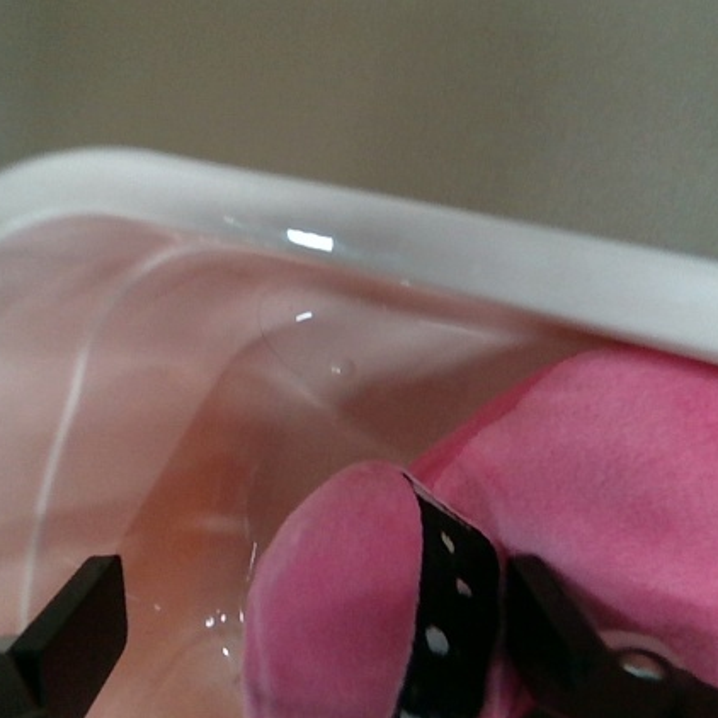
side offset from the jaws to the box at pixel column 138, row 347	58 mm to the left
the box at pixel column 138, row 347 offset from the jaw tips along pointing direction	46 mm
